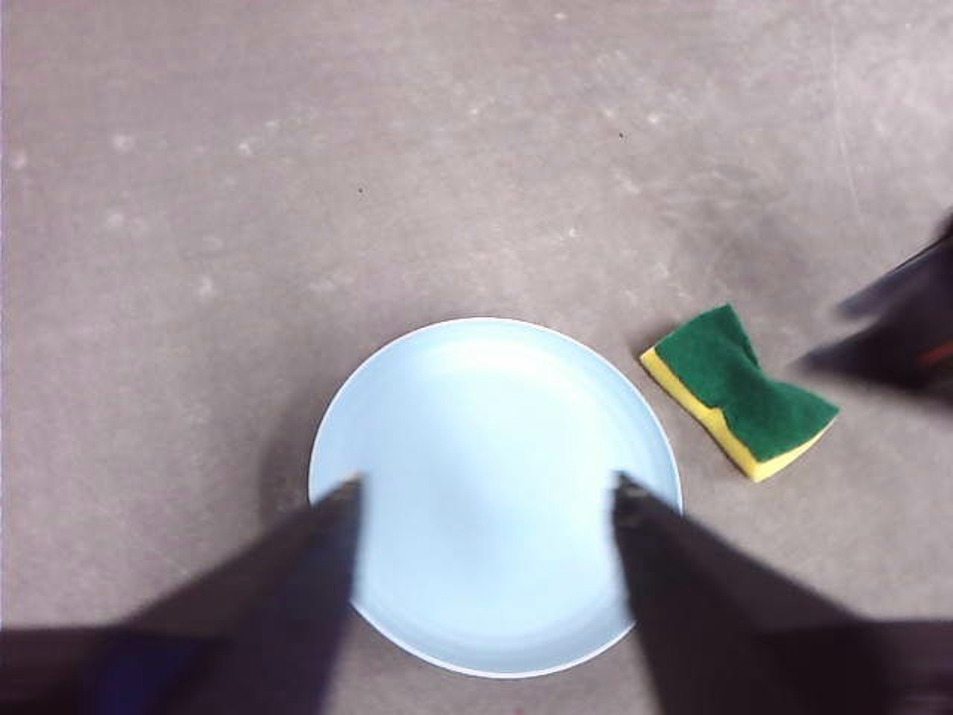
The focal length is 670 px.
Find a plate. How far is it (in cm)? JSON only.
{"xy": [487, 428], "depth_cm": 40.1}
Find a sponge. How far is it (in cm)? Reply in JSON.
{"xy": [766, 420], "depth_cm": 39.9}
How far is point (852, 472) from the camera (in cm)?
43.0
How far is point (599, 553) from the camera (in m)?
0.37
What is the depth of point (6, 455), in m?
0.36
